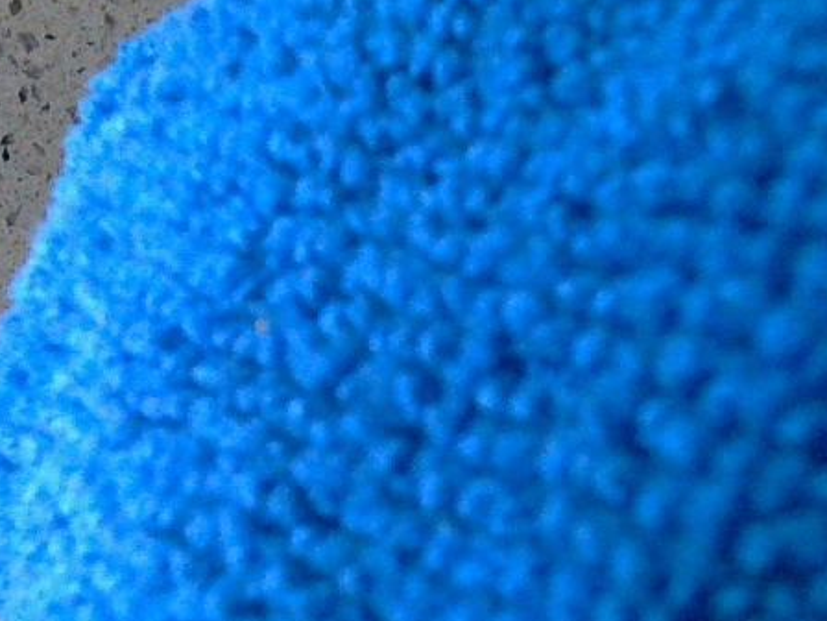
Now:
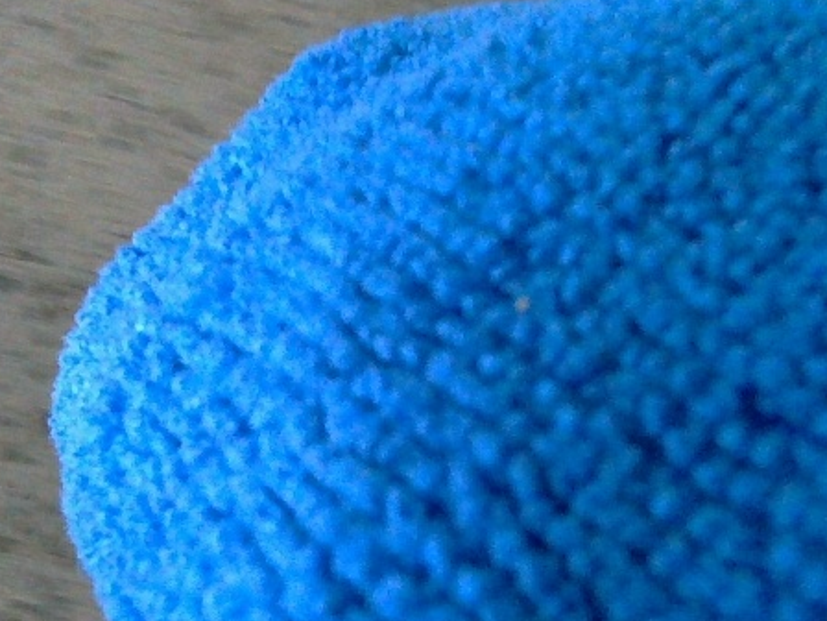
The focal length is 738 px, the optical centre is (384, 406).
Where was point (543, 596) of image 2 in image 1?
moved
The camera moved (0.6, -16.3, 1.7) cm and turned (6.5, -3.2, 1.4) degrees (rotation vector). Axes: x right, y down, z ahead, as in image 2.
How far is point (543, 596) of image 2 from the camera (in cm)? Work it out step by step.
In image 1: it moved, so can't triangulate
Estimated depth: about 6.4 cm
